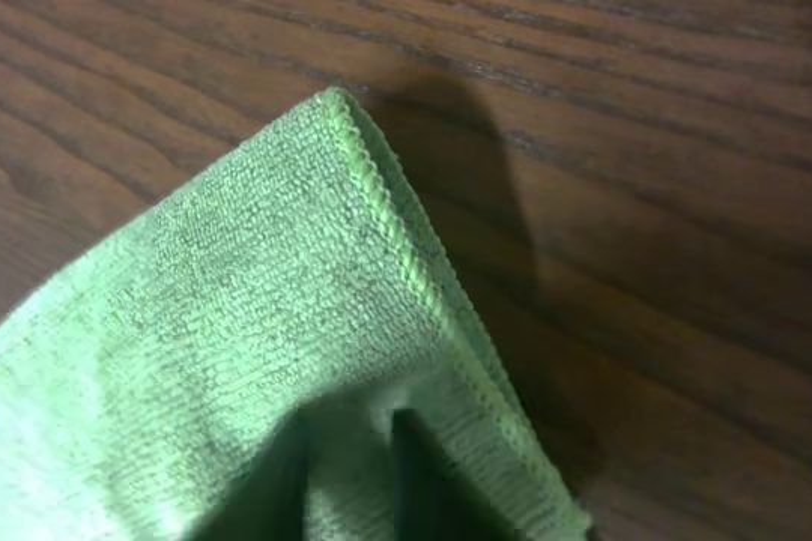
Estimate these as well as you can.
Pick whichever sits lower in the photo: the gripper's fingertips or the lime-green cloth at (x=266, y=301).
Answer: the gripper's fingertips
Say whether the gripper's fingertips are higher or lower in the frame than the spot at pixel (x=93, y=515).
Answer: higher
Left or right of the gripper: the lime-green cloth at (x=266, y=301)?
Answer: left
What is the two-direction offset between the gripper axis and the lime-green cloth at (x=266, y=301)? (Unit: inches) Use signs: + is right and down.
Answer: (-0.6, -0.8)
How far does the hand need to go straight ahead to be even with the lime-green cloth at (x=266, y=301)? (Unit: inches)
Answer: 0.8
